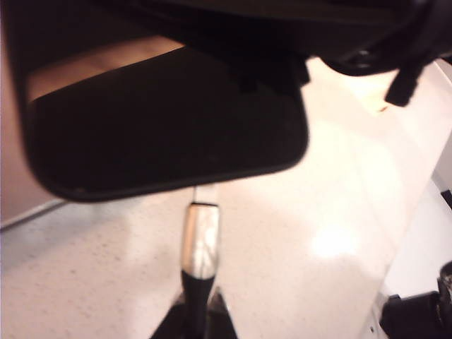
Euclidean distance to the phone located at (163, 127) from fingertips ... 5.1 centimeters.
